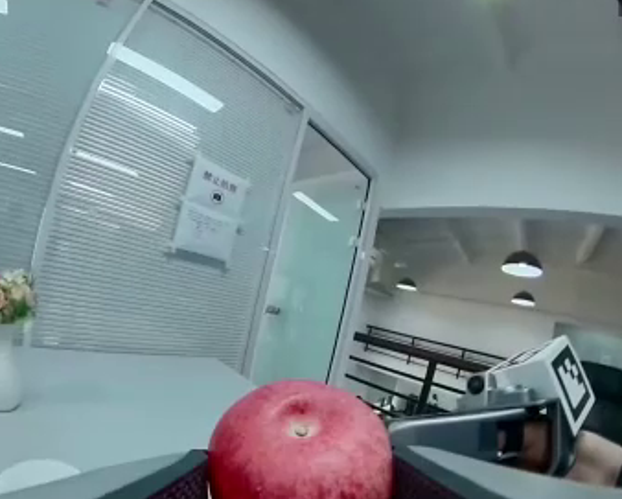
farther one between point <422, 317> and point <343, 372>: point <422, 317>
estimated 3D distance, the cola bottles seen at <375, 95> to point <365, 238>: cola bottles not visible
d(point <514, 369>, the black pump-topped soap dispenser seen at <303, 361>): not in view
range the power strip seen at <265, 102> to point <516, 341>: not in frame
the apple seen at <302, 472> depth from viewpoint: 6 cm
